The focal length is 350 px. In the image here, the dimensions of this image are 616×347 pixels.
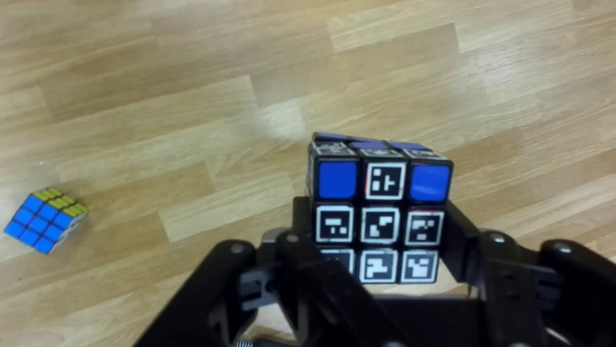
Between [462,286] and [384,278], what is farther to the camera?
[462,286]

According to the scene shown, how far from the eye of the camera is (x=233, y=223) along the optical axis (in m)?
0.288

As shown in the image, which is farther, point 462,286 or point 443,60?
point 462,286

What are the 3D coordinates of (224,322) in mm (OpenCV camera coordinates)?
(-23, 40, 97)

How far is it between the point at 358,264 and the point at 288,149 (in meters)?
0.160

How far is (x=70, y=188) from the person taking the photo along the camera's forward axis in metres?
0.257

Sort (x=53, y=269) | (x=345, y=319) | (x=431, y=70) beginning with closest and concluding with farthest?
(x=345, y=319)
(x=53, y=269)
(x=431, y=70)

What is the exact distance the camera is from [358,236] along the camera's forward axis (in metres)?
0.145

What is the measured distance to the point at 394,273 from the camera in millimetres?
148

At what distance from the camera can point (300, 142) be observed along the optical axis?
0.958ft

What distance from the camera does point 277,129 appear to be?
0.939ft

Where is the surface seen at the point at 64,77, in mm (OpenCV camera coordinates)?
(-170, -68, 247)

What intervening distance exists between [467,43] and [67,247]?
0.366 metres

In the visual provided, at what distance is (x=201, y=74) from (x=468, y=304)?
0.786 ft

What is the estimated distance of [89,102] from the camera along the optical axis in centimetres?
25.2

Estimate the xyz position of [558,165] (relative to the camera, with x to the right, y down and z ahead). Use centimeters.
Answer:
(24.8, -1.0, 35.0)

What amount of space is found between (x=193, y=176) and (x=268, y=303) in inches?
7.07

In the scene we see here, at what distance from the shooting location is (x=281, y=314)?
0.993 ft

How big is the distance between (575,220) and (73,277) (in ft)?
1.516

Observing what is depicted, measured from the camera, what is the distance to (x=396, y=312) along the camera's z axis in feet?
0.296

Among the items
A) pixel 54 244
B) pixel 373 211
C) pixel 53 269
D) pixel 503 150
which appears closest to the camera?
pixel 373 211

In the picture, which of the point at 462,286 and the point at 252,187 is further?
the point at 462,286

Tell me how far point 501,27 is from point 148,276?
1.211ft
